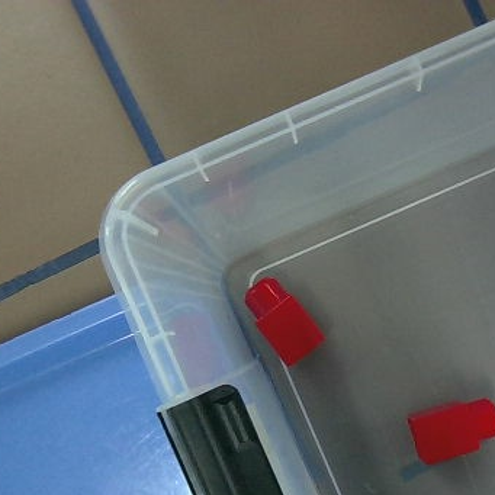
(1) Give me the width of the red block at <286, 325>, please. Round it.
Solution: I'd say 3 cm.
